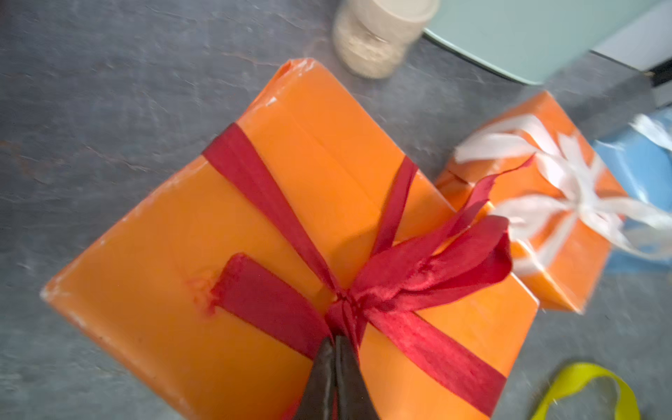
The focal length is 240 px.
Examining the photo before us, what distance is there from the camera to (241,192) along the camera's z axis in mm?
97

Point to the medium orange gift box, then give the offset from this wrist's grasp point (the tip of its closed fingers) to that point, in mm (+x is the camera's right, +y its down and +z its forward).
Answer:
(309,153), offset (-11, -76, 14)

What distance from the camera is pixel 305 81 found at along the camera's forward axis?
0.382ft

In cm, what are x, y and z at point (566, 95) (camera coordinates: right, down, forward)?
(35.2, -16.6, 35.5)

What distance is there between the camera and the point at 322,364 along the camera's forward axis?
0.076 meters

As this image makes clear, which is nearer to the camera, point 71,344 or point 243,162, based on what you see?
point 243,162

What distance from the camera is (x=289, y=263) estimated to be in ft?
0.318

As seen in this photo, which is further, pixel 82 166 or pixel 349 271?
pixel 82 166

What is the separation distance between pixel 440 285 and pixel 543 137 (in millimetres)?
178

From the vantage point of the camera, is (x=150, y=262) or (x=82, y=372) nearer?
(x=150, y=262)

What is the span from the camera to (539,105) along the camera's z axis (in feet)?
0.683

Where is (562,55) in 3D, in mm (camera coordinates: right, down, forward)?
(259, -167, 265)

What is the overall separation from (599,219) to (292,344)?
0.265m

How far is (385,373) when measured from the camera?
10.1 centimetres

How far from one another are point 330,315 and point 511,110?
0.258m

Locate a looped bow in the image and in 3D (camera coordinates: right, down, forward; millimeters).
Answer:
[432, 265], at (46, 23, 110)

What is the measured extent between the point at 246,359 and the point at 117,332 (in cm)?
4.3

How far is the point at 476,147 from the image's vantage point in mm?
198

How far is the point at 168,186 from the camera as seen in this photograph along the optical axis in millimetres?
93
